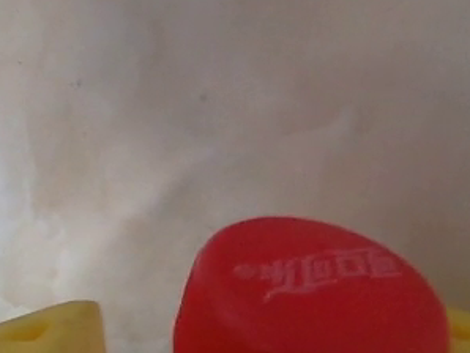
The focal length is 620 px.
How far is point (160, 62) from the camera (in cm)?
11.6
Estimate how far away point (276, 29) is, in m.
0.104
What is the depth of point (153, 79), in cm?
11.7
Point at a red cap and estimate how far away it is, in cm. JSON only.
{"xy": [309, 350], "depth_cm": 6.6}
